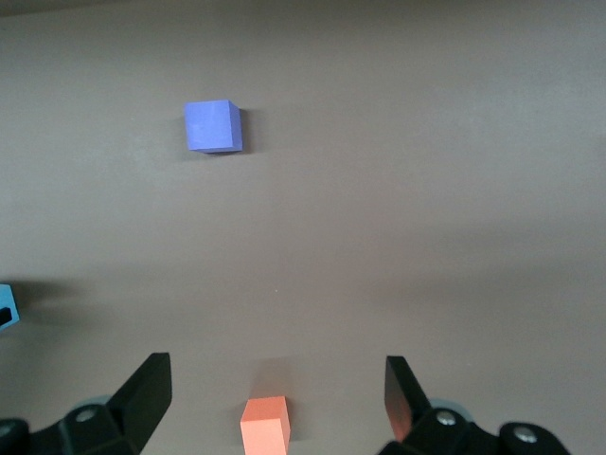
**Trimming the picture strip by strip from its bottom, does the purple block seen at (213,126) survive longer than the orange block seen at (266,427)?
(A) no (B) yes**
(B) yes

**If y grows downward from the top of the photo, does the purple block seen at (213,126) have a smaller y than the orange block seen at (266,427)?
(A) no (B) yes**
(B) yes

**Would a small leftward step of the gripper, as seen by the wrist camera, shrink its side-to-side gap to the orange block seen at (266,427)?
(A) no (B) yes**
(B) yes

